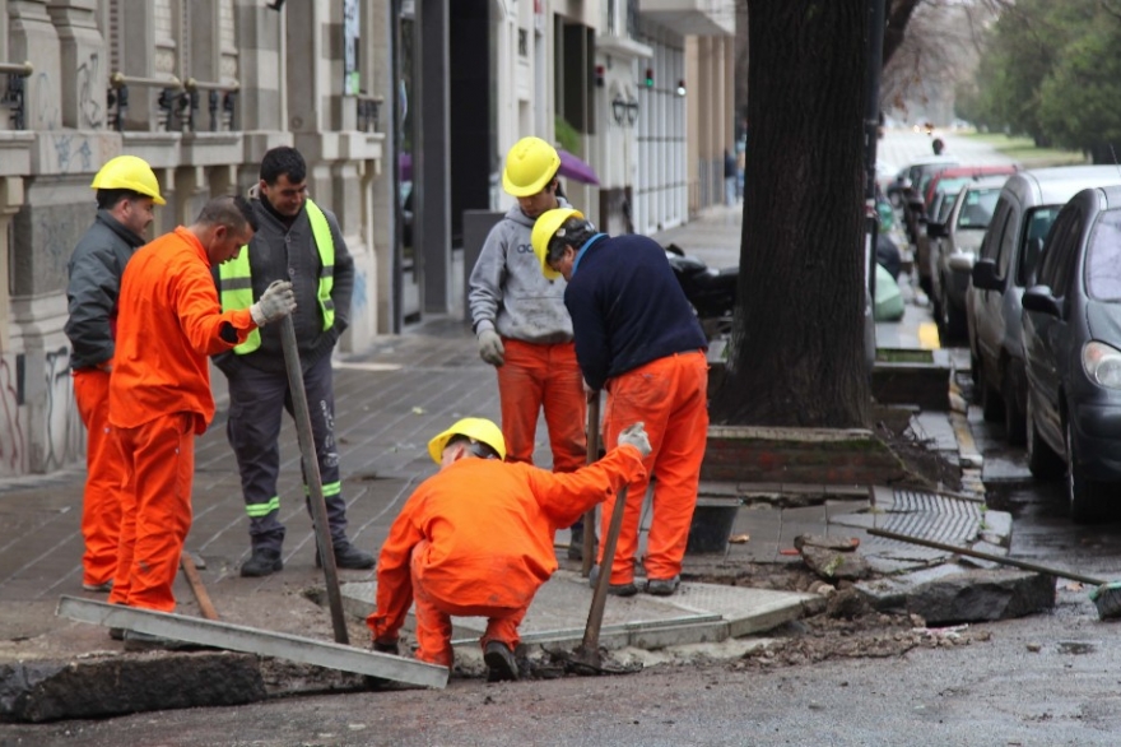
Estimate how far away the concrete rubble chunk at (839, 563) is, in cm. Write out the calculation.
Edge pixels: (802, 560), (870, 570)
True size ≈ 30.4 cm
Size in the image = sqrt((870 - 802)^2 + (570 - 560)^2) = 69 px
Focal length ≈ 3660 px
Distance from the camera = focal length * true size / size in the image = 3660 * 30.4 / 69 = 1612.5 cm
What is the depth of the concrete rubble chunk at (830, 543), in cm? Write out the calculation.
Edge pixels: (793, 543), (860, 542)
True size ≈ 31.0 cm
Size in the image = sqrt((860 - 793)^2 + (543 - 542)^2) = 67 px
Distance from the camera = focal length * true size / size in the image = 3660 * 31.0 / 67 = 1693.4 cm
